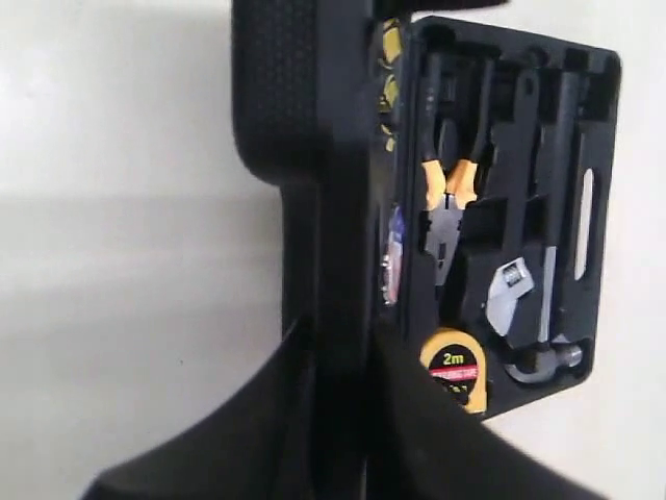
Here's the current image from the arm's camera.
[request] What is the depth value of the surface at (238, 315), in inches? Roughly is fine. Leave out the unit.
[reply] 12
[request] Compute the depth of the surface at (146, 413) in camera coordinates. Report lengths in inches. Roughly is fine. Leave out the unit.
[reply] 11
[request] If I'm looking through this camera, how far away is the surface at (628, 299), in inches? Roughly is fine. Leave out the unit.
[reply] 19
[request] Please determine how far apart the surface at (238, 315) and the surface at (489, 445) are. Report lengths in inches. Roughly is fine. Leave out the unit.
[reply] 10
